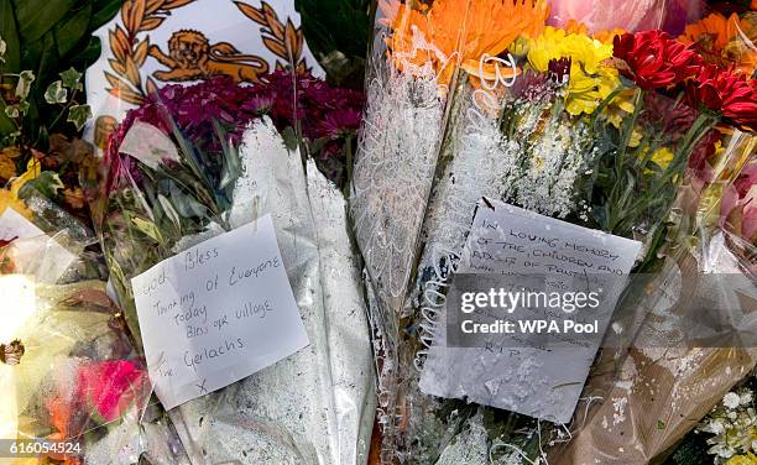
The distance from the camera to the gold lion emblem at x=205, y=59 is 130.0 cm.
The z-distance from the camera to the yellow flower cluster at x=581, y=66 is 96.5 cm.
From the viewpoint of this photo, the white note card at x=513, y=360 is 100.5 cm away.
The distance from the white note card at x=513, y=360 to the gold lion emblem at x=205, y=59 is 48.0 cm.
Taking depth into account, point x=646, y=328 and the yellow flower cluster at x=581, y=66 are 20.0 cm apart.
